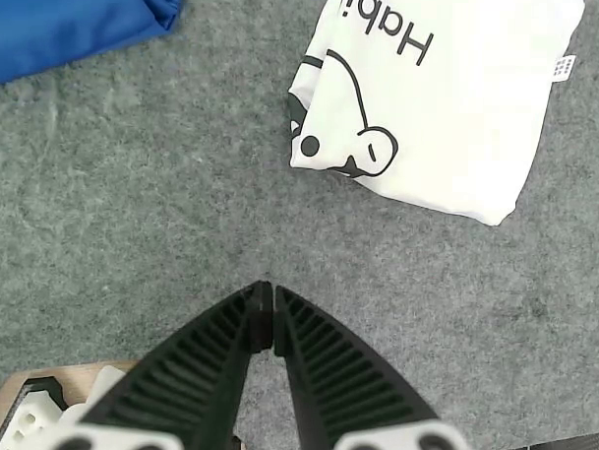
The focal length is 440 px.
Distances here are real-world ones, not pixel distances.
point-to-point distance pixel column 220, row 217–pixel column 314, row 115 ... 7.7 cm
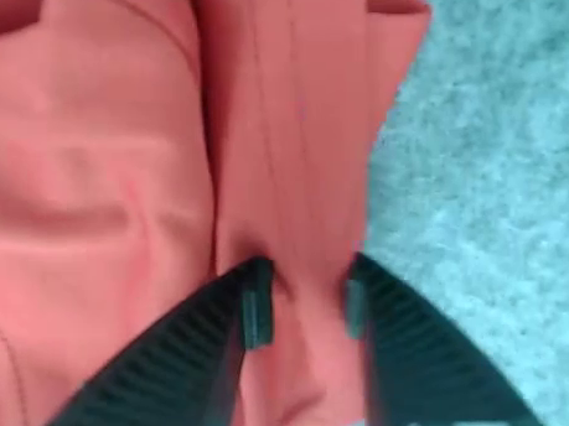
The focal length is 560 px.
point-to-point distance pixel column 373, row 300–pixel column 117, row 212 ... 5.8 cm
